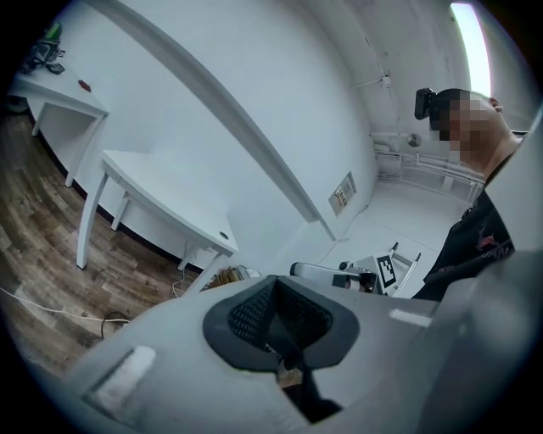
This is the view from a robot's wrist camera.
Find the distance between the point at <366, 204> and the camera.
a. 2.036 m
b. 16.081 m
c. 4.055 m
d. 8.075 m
a
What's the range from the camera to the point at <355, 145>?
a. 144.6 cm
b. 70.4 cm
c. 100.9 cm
a
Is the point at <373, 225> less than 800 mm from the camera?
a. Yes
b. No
b
